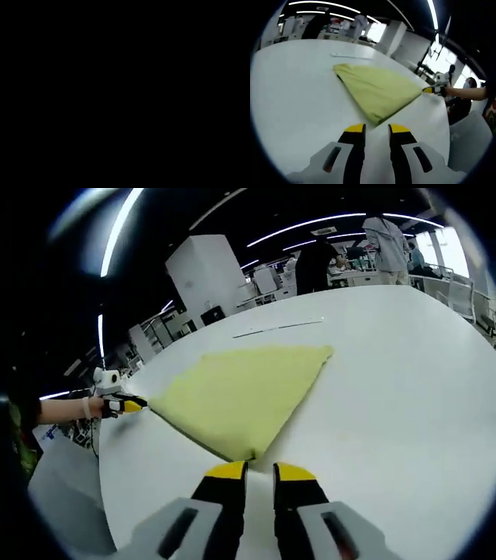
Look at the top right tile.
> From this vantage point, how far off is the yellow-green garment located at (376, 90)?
0.215 m.
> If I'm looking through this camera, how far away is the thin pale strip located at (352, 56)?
0.397 m.
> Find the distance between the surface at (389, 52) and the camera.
3.915 m.
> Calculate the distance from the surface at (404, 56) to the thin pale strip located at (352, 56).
4.550 m.
